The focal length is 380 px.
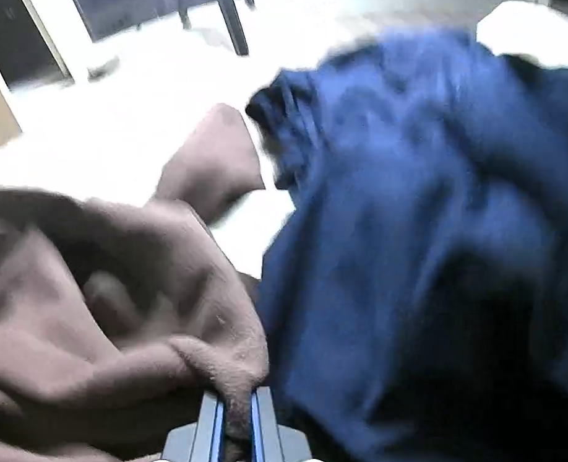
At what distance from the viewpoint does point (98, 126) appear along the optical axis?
1.451 ft

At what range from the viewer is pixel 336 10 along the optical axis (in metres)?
0.571

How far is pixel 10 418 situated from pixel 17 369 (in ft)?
0.079

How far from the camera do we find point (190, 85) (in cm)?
46.0

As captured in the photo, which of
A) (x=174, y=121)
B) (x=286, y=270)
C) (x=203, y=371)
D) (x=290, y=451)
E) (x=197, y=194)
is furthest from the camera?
(x=174, y=121)

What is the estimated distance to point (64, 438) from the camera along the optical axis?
124 mm

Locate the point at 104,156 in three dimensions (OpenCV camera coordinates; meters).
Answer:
(-0.198, -0.090, 0.392)

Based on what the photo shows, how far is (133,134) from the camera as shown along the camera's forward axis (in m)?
0.409

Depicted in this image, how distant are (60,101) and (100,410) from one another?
567mm

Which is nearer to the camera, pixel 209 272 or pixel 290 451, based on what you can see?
pixel 290 451

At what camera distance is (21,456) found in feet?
0.351

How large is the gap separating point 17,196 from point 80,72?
480 mm

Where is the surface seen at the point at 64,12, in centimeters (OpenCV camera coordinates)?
(-32.4, -36.6, 45.6)

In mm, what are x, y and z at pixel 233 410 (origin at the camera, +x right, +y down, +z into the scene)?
(-15, 55, 108)

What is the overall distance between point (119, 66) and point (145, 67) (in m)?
0.065

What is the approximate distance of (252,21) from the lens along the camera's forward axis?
0.572 m

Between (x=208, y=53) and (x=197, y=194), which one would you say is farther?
(x=208, y=53)

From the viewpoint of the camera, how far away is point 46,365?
5.26 inches

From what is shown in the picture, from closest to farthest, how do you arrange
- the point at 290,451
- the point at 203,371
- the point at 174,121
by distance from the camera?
the point at 290,451 < the point at 203,371 < the point at 174,121

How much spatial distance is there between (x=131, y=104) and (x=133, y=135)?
8.3cm

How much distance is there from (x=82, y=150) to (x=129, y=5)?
11.29 inches

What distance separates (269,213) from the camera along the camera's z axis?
0.896 feet

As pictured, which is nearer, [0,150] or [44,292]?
[44,292]
